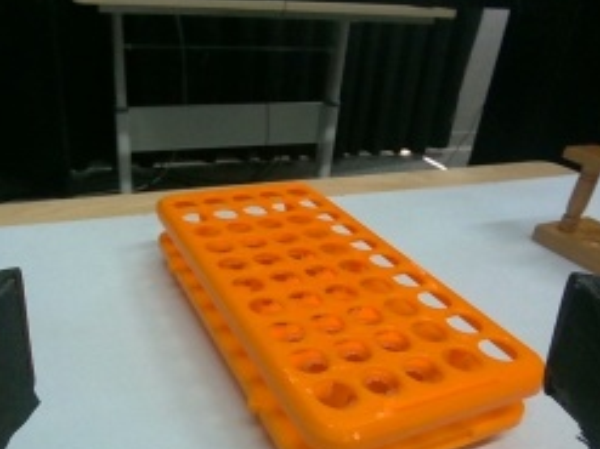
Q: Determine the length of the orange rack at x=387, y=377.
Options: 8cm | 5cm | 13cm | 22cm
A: 22cm
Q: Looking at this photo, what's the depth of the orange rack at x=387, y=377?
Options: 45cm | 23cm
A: 23cm
